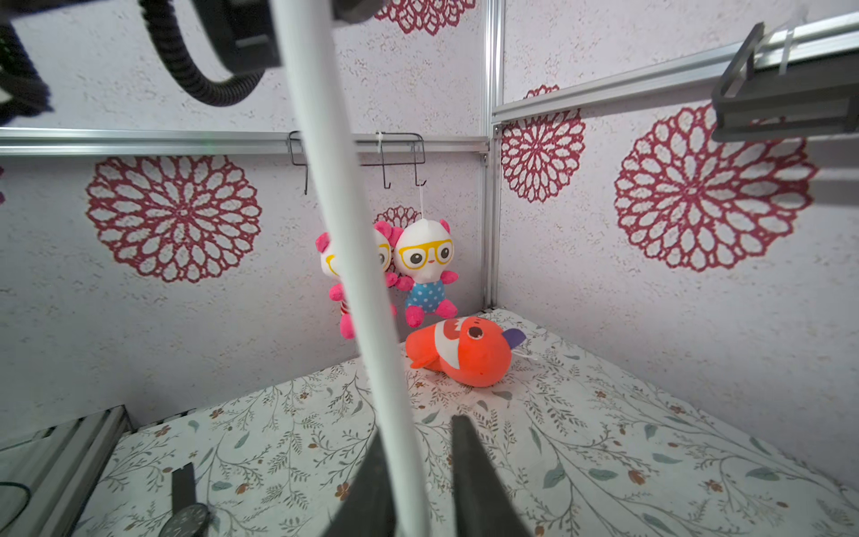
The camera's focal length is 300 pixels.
Would rotating the camera to the left push the black watch further from the centre of view?
No.
If the orange shark plush slides right in the image, does the sideways gap between it and the black watch get smaller?
No.
